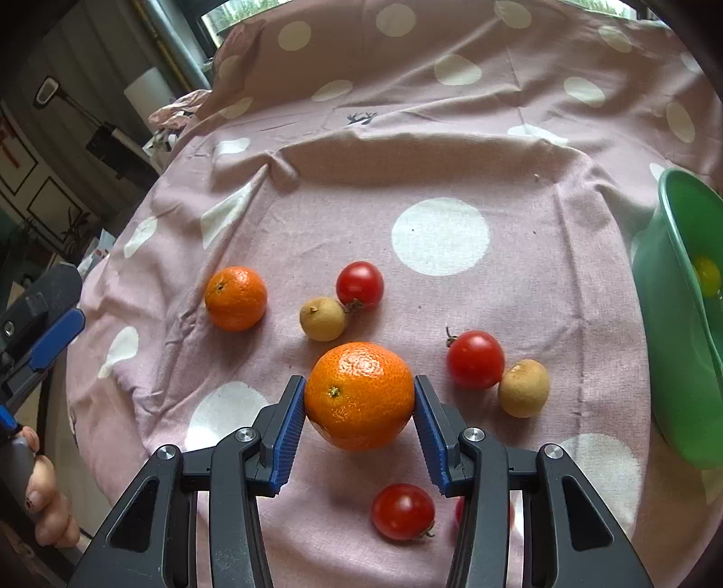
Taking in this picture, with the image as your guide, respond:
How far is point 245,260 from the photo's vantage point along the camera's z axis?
206 mm

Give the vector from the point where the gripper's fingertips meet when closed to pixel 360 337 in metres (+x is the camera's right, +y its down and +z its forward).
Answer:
(-0.001, -0.021, 0.033)

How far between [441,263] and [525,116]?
0.816 feet

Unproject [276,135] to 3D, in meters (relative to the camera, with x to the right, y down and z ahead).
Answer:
(-0.112, -0.234, 0.309)

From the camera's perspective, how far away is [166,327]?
19.6 centimetres

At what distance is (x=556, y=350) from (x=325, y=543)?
0.15 metres

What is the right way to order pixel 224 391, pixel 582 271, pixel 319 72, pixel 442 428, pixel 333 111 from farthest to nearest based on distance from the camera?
pixel 319 72 > pixel 333 111 > pixel 224 391 > pixel 582 271 > pixel 442 428

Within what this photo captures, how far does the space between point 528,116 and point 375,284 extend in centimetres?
29.3

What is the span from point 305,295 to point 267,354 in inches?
1.87

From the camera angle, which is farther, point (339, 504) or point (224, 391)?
point (224, 391)

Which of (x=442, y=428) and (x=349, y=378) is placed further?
(x=349, y=378)

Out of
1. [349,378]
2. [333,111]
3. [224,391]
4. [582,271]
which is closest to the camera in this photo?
[349,378]

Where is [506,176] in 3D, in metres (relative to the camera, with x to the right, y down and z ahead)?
(0.114, -0.104, 0.178)

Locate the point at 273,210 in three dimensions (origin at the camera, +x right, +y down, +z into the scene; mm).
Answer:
(-77, -88, 226)

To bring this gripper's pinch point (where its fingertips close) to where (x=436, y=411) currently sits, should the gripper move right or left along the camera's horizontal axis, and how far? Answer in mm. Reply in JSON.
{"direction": "right", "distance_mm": 25}

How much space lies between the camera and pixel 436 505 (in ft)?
0.36

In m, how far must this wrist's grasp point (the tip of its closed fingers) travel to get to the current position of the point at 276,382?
0.06

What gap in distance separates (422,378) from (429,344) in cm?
4.1

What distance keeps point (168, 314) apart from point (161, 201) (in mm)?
216

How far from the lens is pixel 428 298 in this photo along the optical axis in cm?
16.4

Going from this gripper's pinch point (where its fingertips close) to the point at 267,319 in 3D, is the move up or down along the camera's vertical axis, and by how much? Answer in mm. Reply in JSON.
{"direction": "up", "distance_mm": 31}

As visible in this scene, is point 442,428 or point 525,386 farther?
point 525,386

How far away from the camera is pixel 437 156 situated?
193 mm

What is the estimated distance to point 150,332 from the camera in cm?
21.1

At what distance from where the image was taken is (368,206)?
209 mm

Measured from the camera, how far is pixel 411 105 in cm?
27.4

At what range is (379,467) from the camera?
126 mm
